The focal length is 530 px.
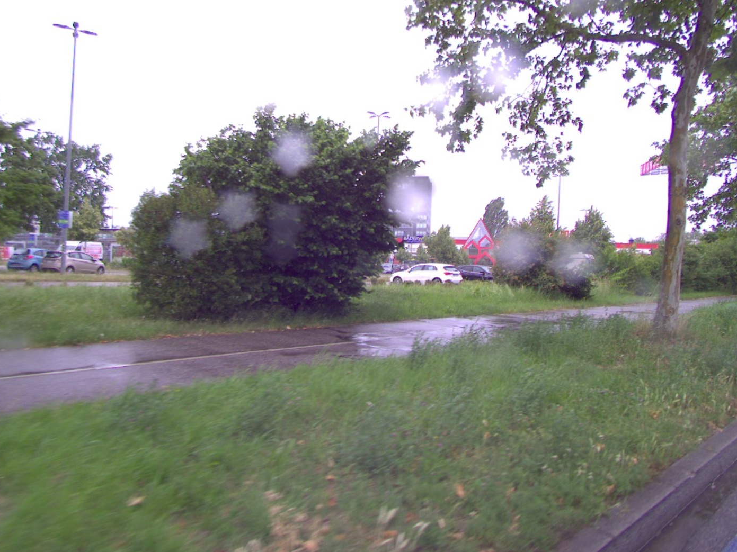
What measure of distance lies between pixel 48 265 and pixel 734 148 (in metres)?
31.3

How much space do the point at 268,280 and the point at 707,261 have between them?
115 ft

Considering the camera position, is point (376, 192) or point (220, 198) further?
point (376, 192)

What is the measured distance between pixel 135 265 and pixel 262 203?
10.1ft

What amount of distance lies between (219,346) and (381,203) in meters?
5.44

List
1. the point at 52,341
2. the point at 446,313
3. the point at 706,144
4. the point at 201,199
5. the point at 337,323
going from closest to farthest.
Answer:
the point at 52,341 → the point at 201,199 → the point at 337,323 → the point at 446,313 → the point at 706,144

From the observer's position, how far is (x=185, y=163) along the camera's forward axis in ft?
39.4

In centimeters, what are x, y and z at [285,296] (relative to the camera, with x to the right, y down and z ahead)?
(-203, 47, 1264)

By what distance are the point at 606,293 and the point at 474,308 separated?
1197cm

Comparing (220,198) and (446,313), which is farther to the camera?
(446,313)

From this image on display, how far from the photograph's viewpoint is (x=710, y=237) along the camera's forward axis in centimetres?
4551

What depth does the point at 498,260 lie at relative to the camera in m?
23.4

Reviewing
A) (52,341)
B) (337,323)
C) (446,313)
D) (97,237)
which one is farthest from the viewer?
(97,237)

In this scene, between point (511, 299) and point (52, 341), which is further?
point (511, 299)

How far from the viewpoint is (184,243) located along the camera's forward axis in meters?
10.4

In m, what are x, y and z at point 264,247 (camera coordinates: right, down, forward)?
(-2.27, -0.60, 11.34)

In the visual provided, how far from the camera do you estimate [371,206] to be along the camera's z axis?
493 inches

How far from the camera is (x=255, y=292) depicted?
11.2 meters

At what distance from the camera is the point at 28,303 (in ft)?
34.8

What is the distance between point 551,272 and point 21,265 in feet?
91.5

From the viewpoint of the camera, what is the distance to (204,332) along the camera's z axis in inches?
379

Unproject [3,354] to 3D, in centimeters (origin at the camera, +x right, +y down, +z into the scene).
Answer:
(-512, 107, 706)

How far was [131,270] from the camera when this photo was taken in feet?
35.2
